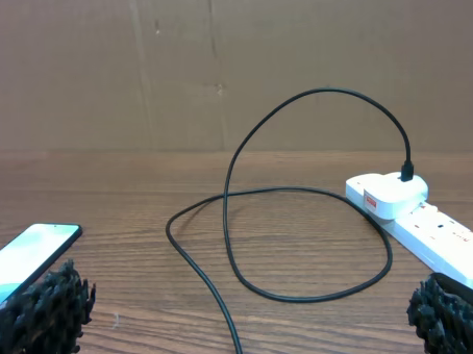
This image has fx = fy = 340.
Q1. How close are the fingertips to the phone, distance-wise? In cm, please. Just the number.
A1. 39.4

